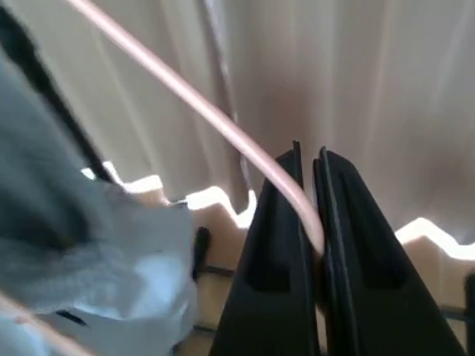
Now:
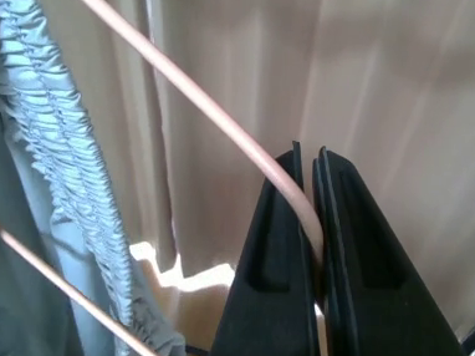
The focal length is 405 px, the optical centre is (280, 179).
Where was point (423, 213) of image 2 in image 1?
out of view
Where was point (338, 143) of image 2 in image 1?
[437, 55]
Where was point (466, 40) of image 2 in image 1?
out of view
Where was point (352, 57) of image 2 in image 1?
out of view
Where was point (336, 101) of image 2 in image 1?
[437, 4]
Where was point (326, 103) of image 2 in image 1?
[424, 9]
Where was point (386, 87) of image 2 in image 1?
out of view
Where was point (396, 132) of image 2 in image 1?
out of view
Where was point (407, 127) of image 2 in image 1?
out of view
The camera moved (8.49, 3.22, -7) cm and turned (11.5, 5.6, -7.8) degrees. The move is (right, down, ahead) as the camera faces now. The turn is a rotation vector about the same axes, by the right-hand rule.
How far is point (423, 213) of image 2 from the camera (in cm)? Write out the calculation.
In image 1: out of view, so can't triangulate
Depth ≈ 79.3 cm
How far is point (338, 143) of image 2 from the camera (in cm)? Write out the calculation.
In image 1: (437, 55)
Lens distortion: small
Without the rotation = (437, 55) rotated by (-11.5, -5.6, 7.8) degrees = (397, 160)
Parallax in x = 397 − 338 = 59 px
Pixels from centre = 397 − 280 = 117 px
Depth = (focal length × move right − pixels from centre × move ahead) ÷ parallax = (405 × 8.49 − 117 × (-7)) ÷ 59 = (3438.45 − (-819)) ÷ 59 = 4257.45 ÷ 59 = 72.2 cm
